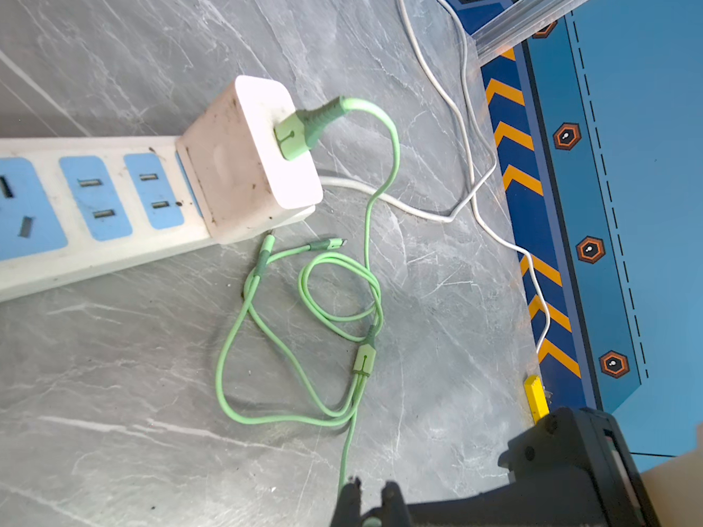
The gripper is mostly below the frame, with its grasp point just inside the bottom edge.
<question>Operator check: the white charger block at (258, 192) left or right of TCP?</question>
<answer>left</answer>
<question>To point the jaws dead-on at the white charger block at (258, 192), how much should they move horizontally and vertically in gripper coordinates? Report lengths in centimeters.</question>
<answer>5.0 centimeters to the left; 5.7 centimeters up</answer>
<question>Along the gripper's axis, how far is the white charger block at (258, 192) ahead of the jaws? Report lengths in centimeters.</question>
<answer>9.8 centimeters</answer>
